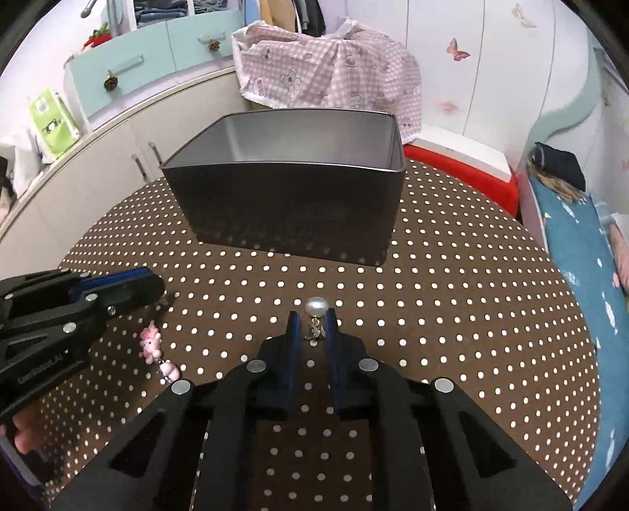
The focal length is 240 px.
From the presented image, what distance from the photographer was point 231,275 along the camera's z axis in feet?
0.51

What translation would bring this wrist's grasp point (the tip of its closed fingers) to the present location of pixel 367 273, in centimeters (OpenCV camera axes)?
(3.5, -2.9, 1.9)

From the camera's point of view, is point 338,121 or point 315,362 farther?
point 338,121

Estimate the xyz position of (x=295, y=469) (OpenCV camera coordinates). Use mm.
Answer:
(-7, 97, 82)

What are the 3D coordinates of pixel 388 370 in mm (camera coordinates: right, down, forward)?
(27, 36, 73)

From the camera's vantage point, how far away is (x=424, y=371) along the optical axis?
107 mm

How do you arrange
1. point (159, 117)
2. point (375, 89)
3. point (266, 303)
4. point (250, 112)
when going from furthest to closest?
point (375, 89) > point (159, 117) > point (250, 112) > point (266, 303)

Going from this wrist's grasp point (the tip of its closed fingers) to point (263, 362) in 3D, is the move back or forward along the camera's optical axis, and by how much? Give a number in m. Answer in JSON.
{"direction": "back", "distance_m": 0.051}

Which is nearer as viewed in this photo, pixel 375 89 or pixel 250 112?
pixel 250 112

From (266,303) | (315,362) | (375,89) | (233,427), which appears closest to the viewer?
(233,427)

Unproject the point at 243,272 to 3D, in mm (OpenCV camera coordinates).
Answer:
(-44, 7, 155)

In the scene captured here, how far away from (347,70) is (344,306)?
0.74 metres

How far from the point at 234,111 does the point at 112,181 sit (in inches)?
21.39

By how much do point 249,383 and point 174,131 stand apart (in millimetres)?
875

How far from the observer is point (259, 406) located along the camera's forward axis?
0.205ft

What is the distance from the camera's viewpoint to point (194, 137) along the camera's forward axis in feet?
0.49

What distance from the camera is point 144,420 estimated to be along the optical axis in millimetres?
46

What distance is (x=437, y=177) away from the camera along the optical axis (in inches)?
8.32

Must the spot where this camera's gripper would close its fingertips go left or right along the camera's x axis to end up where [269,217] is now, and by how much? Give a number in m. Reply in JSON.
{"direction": "left", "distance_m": 0.024}

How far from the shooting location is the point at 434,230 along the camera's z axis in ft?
0.55

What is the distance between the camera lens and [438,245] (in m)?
0.16

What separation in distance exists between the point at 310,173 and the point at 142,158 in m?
0.78

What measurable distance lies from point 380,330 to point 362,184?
76mm

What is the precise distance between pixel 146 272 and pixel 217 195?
0.06m

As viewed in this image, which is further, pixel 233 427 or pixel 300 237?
pixel 300 237

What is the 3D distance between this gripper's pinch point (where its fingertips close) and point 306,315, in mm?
8

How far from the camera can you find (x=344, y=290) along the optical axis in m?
0.14
